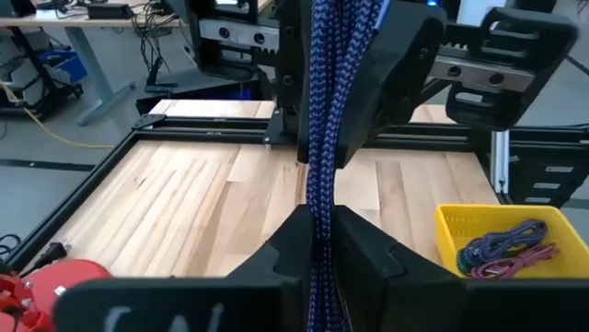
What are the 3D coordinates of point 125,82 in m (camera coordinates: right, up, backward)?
(-1.654, 0.831, -2.856)

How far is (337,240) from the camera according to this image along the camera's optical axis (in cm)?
9.3

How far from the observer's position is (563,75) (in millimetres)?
2668

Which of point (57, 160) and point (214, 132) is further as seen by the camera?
point (57, 160)

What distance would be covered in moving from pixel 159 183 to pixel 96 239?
14.1 centimetres

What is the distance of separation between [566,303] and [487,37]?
144 mm

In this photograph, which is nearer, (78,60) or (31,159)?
(31,159)

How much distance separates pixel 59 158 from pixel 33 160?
172mm

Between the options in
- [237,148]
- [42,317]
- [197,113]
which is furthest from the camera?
[197,113]

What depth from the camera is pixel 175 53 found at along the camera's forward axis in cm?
321.9

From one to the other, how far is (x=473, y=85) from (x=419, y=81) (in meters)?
0.034

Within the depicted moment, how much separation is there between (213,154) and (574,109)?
9.265 ft

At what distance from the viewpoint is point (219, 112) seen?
745 millimetres

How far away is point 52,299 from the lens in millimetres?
372

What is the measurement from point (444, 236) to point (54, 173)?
2432 millimetres

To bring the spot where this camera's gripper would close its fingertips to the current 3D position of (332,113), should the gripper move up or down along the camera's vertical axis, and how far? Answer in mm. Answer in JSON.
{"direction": "up", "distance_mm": 36}

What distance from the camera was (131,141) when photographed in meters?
0.668

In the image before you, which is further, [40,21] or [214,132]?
[40,21]

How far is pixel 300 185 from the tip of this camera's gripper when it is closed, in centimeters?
43.8

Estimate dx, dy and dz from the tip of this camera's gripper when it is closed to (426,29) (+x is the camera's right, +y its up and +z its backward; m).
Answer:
(0.045, 0.078, -0.017)

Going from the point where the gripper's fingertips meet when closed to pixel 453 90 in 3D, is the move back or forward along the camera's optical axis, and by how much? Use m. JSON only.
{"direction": "forward", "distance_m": 0.053}

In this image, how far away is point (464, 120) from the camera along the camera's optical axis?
170 millimetres

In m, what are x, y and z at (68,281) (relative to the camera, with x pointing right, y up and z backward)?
(-0.303, -0.150, -0.392)

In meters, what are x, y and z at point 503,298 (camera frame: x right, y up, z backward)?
(0.025, -0.015, -0.035)

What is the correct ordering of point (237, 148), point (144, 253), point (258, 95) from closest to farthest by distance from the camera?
point (144, 253) → point (237, 148) → point (258, 95)

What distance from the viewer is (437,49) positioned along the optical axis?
13.1 centimetres

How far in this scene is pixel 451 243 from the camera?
0.353 metres
